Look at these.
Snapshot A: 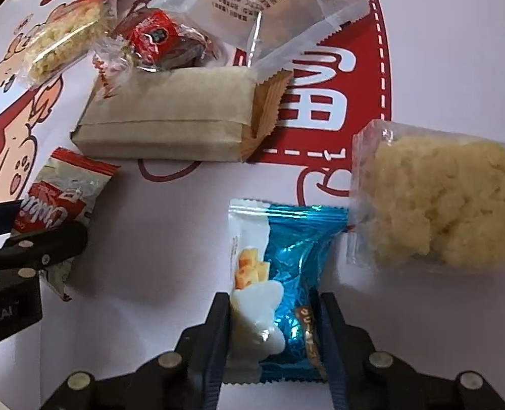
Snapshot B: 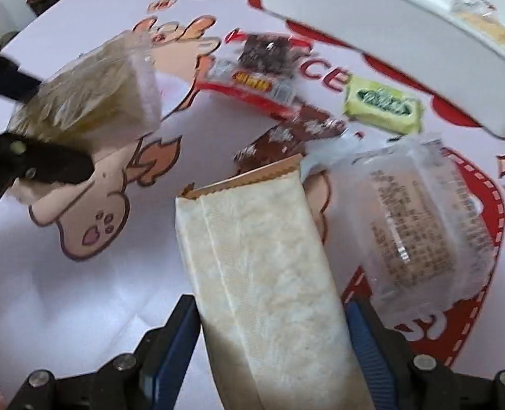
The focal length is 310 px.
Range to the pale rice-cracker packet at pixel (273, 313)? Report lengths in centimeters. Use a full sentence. The pale rice-cracker packet at pixel (273, 313) has a depth from the camera of 10.6 cm.
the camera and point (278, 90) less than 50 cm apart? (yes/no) Yes
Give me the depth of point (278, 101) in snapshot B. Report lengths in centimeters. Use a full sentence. The camera is separated from point (278, 101) in snapshot B by 23.0 cm.
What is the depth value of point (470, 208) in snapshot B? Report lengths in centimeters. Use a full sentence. Measured from the camera, point (470, 208) in snapshot B is 15.4 cm away.
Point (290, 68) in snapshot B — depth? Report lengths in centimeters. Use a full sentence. The camera is separated from point (290, 68) in snapshot B by 24.4 cm.
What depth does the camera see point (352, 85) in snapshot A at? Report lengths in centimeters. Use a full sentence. From where the picture was taken, point (352, 85) in snapshot A is about 15.9 cm away.
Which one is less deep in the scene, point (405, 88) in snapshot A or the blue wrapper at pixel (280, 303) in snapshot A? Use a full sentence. Of point (405, 88) in snapshot A and the blue wrapper at pixel (280, 303) in snapshot A, the camera is closer to the blue wrapper at pixel (280, 303) in snapshot A.
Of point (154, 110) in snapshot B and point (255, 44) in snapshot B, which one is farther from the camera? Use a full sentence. In terms of distance to the camera, between point (255, 44) in snapshot B and point (154, 110) in snapshot B the larger belongs to point (255, 44) in snapshot B.
